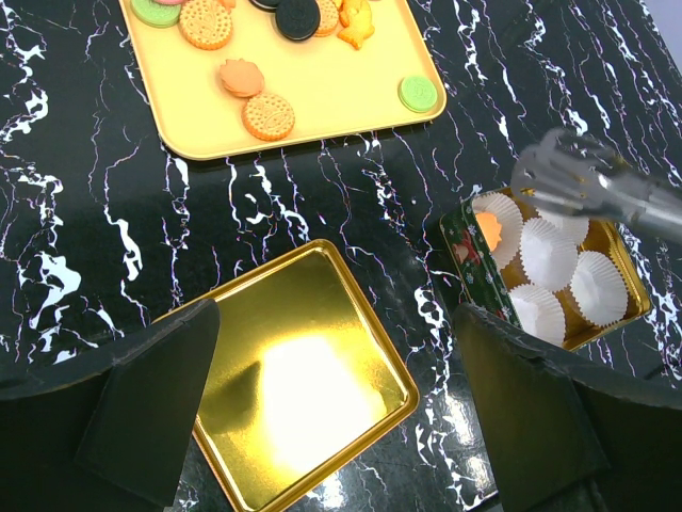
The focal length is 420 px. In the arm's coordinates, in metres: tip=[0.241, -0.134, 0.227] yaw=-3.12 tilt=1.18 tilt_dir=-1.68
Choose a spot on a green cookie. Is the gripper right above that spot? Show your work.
Green cookie: at (168, 18)
Spot straight below the gripper: (262, 355)
Offset right in the image ≈ -0.110 m
Offset up in the image ≈ 0.306 m
Image right, in the arm's axes = (cos(yaw), sin(yaw)) = (cos(-3.12), sin(-3.12)) = (-1.000, -0.022)
Image up, in the arm's axes = (-sin(yaw), cos(yaw)) = (0.022, -1.000)
Move = offset right · image right + offset up · image up = -0.110 · (-1.000, -0.022) + 0.306 · (0.022, -1.000) = (0.117, -0.304) m
New position = tip + move = (0.241, -0.134) + (0.117, -0.304) = (0.358, -0.438) m
Length of the move = √(0.117² + (-0.304)²) = 0.326 m
Lined up (within 0.02 m)? 0.326 ≥ 0.02, so no
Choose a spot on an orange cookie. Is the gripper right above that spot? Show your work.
Orange cookie: at (269, 117)
Spot straight below the gripper: (262, 355)
Offset right in the image ≈ -0.010 m
Offset up in the image ≈ 0.216 m
Image right, in the arm's axes = (cos(yaw), sin(yaw)) = (cos(-3.12), sin(-3.12)) = (-1.000, -0.022)
Image up, in the arm's axes = (-sin(yaw), cos(yaw)) = (0.022, -1.000)
Move = offset right · image right + offset up · image up = -0.010 · (-1.000, -0.022) + 0.216 · (0.022, -1.000) = (0.015, -0.216) m
New position = tip + move = (0.241, -0.134) + (0.015, -0.216) = (0.256, -0.350) m
Length of the move = √(0.015² + (-0.216)²) = 0.217 m
Lined up (within 0.02 m)? 0.217 ≥ 0.02, so no
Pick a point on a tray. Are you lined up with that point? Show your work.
Tray: at (348, 93)
Spot straight below the gripper: (262, 355)
Offset right in the image ≈ 0.072 m
Offset up in the image ≈ 0.272 m
Image right, in the arm's axes = (cos(yaw), sin(yaw)) = (cos(-3.12), sin(-3.12)) = (-1.000, -0.022)
Image up, in the arm's axes = (-sin(yaw), cos(yaw)) = (0.022, -1.000)
Move = offset right · image right + offset up · image up = 0.072 · (-1.000, -0.022) + 0.272 · (0.022, -1.000) = (-0.066, -0.274) m
New position = tip + move = (0.241, -0.134) + (-0.066, -0.274) = (0.175, -0.408) m
Length of the move = √((-0.066)² + (-0.274)²) = 0.282 m
Lined up (within 0.02 m)? 0.282 ≥ 0.02, so no
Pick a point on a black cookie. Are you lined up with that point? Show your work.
Black cookie: at (296, 16)
Spot straight below the gripper: (262, 355)
Offset right in the image ≈ 0.009 m
Offset up in the image ≈ 0.336 m
Image right, in the arm's axes = (cos(yaw), sin(yaw)) = (cos(-3.12), sin(-3.12)) = (-1.000, -0.022)
Image up, in the arm's axes = (-sin(yaw), cos(yaw)) = (0.022, -1.000)
Move = offset right · image right + offset up · image up = 0.009 · (-1.000, -0.022) + 0.336 · (0.022, -1.000) = (-0.002, -0.336) m
New position = tip + move = (0.241, -0.134) + (-0.002, -0.336) = (0.239, -0.470) m
Length of the move = √((-0.002)² + (-0.336)²) = 0.336 m
Lined up (within 0.02 m)? 0.336 ≥ 0.02, so no
